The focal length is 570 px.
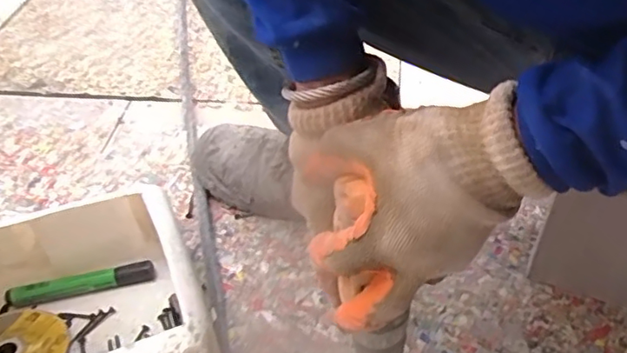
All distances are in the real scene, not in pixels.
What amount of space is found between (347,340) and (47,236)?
28.9 centimetres

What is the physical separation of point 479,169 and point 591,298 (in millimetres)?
354

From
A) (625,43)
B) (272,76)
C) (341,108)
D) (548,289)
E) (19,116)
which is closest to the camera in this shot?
(625,43)

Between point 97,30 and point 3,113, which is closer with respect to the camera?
point 3,113

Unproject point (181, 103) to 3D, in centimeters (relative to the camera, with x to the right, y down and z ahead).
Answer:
(-16.9, -9.6, 81.0)

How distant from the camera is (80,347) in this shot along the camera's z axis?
1.779 feet

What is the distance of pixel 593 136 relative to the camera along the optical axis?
0.25m

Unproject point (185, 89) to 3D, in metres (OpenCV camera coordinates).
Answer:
(-0.168, -0.116, 0.829)

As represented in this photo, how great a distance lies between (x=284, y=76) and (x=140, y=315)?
0.26 metres

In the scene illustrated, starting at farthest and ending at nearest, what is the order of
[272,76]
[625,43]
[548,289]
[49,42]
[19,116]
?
[49,42], [19,116], [548,289], [272,76], [625,43]

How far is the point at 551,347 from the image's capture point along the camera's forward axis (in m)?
0.51

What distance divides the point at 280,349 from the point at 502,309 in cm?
22.2

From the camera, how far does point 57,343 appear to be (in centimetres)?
54.1

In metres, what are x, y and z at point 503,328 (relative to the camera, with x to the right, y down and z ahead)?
(0.187, 0.150, 0.531)

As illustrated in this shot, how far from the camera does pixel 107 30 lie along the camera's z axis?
0.98 m

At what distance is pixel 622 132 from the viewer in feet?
0.80

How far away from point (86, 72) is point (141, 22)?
15.1 centimetres

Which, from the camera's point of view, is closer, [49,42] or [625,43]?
[625,43]

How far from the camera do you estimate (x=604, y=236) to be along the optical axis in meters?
0.47

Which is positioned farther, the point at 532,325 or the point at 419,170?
the point at 532,325

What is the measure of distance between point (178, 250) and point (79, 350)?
0.13 m

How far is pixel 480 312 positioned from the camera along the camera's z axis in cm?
54.6

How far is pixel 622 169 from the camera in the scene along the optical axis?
249mm
